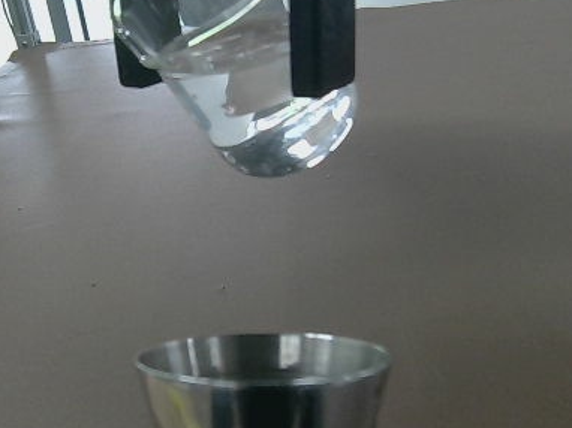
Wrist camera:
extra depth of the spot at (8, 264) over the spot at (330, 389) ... 41 centimetres
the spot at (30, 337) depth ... 43 centimetres
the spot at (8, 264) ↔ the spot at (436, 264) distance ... 32 centimetres
